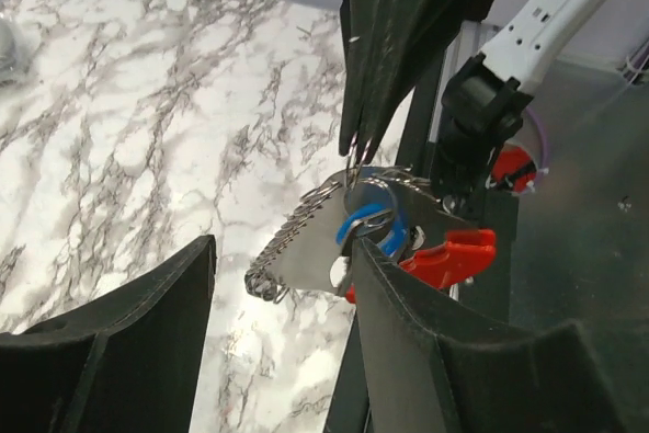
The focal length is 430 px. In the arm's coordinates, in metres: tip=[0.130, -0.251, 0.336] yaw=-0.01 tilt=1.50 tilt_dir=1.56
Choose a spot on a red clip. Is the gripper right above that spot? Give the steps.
Red clip: at (454, 257)
Going straight down, the gripper lands at: (284, 407)
Error right in the picture ≈ 0.074 m
Error up in the picture ≈ 0.014 m
Picture right, in the arm's axes = (cos(yaw), sin(yaw)) = (cos(-0.01), sin(-0.01)) = (1.000, -0.010)
Picture up, in the arm's axes = (-sin(yaw), cos(yaw)) = (0.010, 1.000)
Move = error right × picture right + error up × picture up = 0.074 × (1.000, -0.010) + 0.014 × (0.010, 1.000) = (0.074, 0.013) m
Target = tip + move = (0.130, -0.251) + (0.074, 0.013) = (0.204, -0.238) m
Distance to move = √(0.074² + 0.013²) = 0.075 m
Lined up (within 0.02 m)? 0.075 ≥ 0.02, so no
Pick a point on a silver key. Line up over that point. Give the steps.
Silver key: at (315, 252)
Going straight down, the gripper lands at: (284, 407)
Error right in the picture ≈ 0.013 m
Error up in the picture ≈ 0.016 m
Picture right, in the arm's axes = (cos(yaw), sin(yaw)) = (cos(-0.01), sin(-0.01)) = (1.000, -0.010)
Picture up, in the arm's axes = (-sin(yaw), cos(yaw)) = (0.010, 1.000)
Move = error right × picture right + error up × picture up = 0.013 × (1.000, -0.010) + 0.016 × (0.010, 1.000) = (0.013, 0.016) m
Target = tip + move = (0.130, -0.251) + (0.013, 0.016) = (0.143, -0.235) m
Distance to move = √(0.013² + 0.016²) = 0.021 m
Lined up before moving (within 0.02 m)? 0.021 ≥ 0.02, so no
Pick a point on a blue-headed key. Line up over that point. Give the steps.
Blue-headed key: at (396, 239)
Going straight down, the gripper lands at: (284, 407)
Error right in the picture ≈ 0.045 m
Error up in the picture ≈ 0.014 m
Picture right, in the arm's axes = (cos(yaw), sin(yaw)) = (cos(-0.01), sin(-0.01)) = (1.000, -0.010)
Picture up, in the arm's axes = (-sin(yaw), cos(yaw)) = (0.010, 1.000)
Move = error right × picture right + error up × picture up = 0.045 × (1.000, -0.010) + 0.014 × (0.010, 1.000) = (0.045, 0.014) m
Target = tip + move = (0.130, -0.251) + (0.045, 0.014) = (0.175, -0.237) m
Distance to move = √(0.045² + 0.014²) = 0.047 m
Lined up before moving (within 0.02 m)? 0.047 ≥ 0.02, so no
